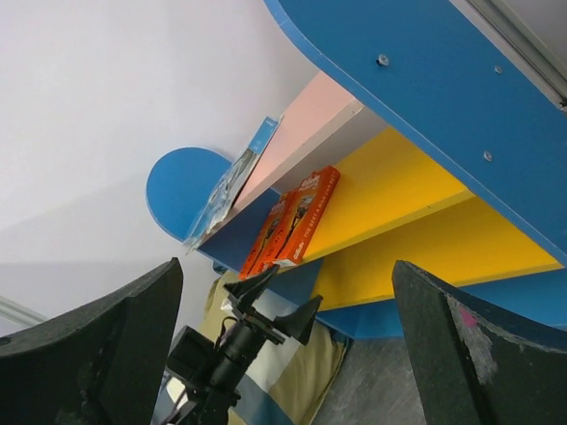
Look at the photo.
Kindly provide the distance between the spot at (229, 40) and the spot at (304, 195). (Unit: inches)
12.6 in

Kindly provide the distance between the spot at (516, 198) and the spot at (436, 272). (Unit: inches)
7.4 in

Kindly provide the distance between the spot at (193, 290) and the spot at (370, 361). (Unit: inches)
19.0 in

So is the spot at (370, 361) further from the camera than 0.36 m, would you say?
yep

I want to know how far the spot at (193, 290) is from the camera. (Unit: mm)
973 mm

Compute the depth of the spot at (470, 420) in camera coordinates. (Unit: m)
0.085 m

